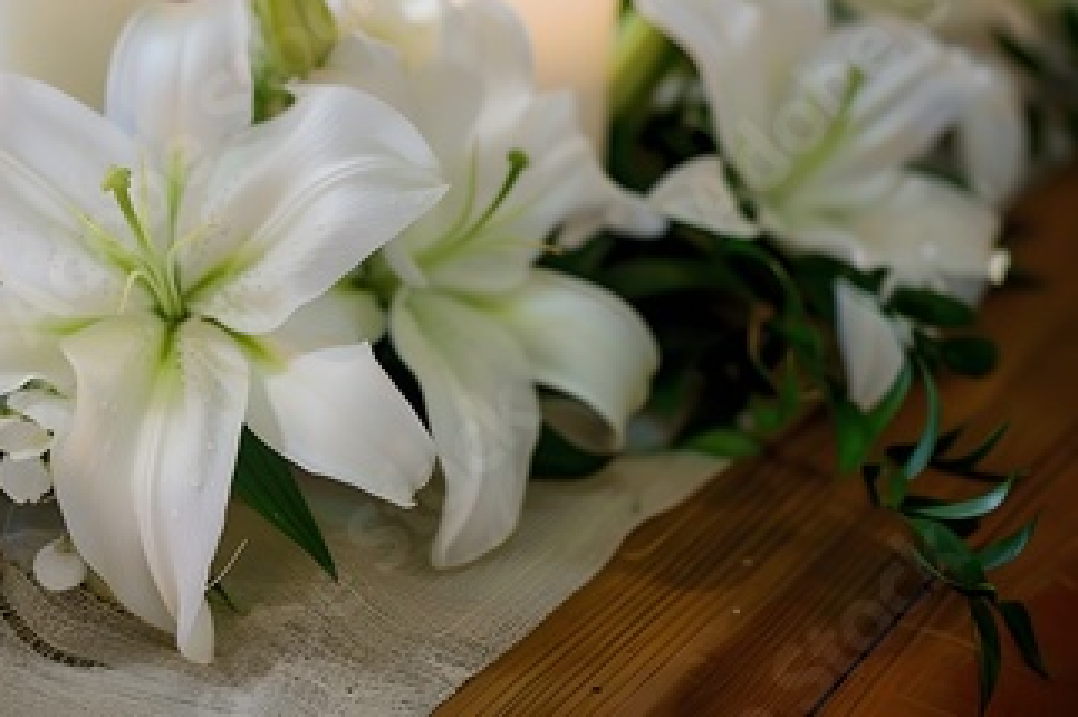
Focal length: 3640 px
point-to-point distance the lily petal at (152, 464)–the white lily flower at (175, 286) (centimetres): 6.4
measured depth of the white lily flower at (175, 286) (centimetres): 106.6
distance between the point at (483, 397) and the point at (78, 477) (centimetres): 14.1
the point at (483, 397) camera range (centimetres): 110.2
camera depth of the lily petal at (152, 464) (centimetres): 102.4
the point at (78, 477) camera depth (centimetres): 102.8
